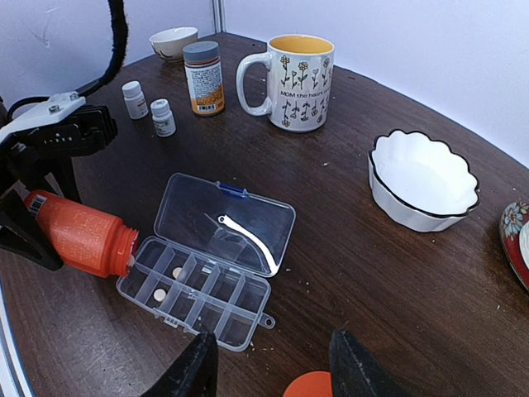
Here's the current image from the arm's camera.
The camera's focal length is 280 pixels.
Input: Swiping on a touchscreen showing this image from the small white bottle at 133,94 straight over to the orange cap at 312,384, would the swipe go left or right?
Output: Right
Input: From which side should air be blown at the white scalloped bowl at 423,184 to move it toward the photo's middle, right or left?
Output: Right
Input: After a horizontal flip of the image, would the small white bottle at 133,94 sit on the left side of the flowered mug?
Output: No
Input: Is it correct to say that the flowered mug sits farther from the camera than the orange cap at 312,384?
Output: Yes
